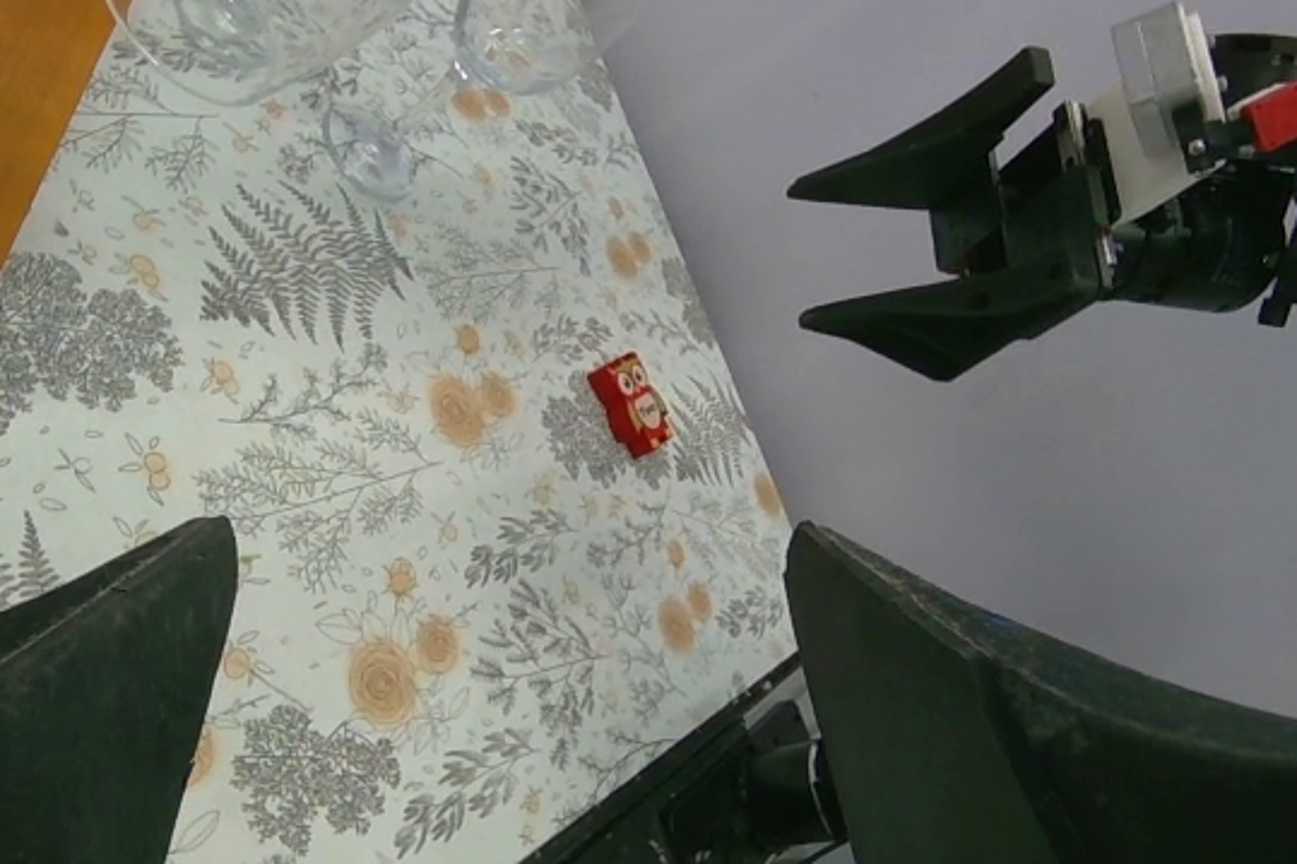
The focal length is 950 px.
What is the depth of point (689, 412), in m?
0.766
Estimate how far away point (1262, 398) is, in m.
0.652
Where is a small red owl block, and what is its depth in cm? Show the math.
Pixel: (631, 407)
Endpoints: (611, 364), (653, 448)
Size in the image = sqrt((653 - 611)^2 + (448 - 364)^2) = 94 px
Actual size ≈ 6.7 cm
Depth = focal length * actual size / size in the image = 950 * 6.7 / 94 = 67.7 cm
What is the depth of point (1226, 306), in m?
0.438
